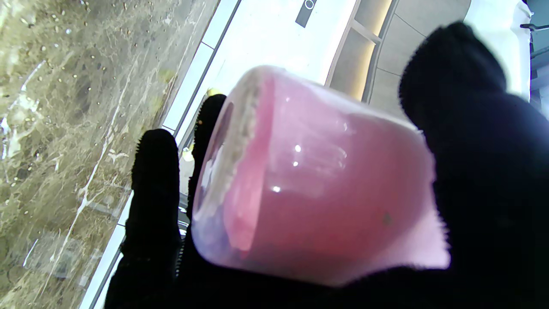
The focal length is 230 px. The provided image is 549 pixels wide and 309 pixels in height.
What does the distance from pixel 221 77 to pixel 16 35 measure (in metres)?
0.505

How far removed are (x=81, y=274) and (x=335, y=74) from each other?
2.465 ft

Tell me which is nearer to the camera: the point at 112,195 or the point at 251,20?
the point at 112,195

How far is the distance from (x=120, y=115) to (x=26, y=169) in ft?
0.427

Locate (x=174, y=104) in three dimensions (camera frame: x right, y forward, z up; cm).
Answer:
(-21.6, 55.1, 11.5)

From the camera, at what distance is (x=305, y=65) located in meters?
0.680

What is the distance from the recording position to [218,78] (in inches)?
24.16

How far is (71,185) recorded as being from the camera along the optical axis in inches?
9.80

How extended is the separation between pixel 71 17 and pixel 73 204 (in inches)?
8.11

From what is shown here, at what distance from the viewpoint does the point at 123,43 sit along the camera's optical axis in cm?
23.8

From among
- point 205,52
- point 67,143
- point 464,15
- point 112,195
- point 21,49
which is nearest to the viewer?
point 21,49

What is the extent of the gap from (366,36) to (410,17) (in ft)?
0.685

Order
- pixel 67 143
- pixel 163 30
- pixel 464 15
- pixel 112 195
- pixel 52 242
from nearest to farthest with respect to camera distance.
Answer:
pixel 67 143
pixel 52 242
pixel 163 30
pixel 112 195
pixel 464 15

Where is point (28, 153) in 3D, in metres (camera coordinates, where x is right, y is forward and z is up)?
(-0.180, 0.174, 0.000)

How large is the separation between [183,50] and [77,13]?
0.281m

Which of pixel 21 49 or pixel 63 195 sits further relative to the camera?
pixel 63 195

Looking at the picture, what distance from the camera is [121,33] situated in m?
0.229

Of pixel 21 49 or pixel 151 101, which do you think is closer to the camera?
pixel 21 49

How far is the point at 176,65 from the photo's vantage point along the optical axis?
1.406 ft

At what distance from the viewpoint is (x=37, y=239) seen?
226 mm

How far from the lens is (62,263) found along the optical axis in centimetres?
29.9

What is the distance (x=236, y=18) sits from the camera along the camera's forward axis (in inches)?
24.59

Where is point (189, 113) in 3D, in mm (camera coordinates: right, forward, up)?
(-191, 584, 101)
